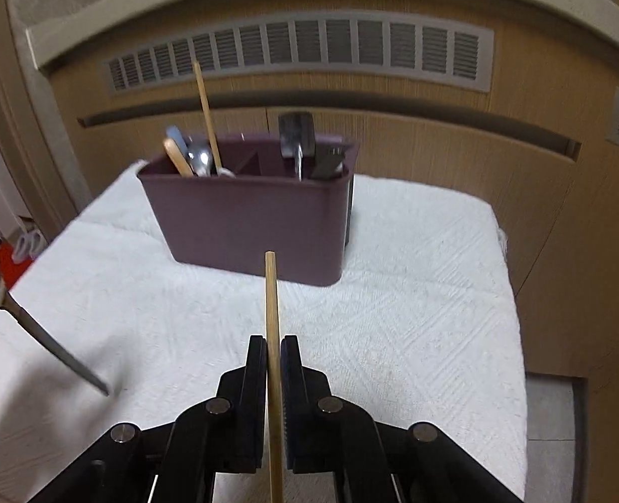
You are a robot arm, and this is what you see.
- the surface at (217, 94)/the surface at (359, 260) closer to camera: the surface at (359, 260)
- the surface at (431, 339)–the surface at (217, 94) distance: 16 inches
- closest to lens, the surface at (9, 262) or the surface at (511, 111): the surface at (511, 111)
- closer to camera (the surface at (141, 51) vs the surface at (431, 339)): the surface at (431, 339)
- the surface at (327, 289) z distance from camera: 11 inches
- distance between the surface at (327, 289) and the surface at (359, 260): 2 inches
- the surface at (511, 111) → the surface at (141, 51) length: 21 inches
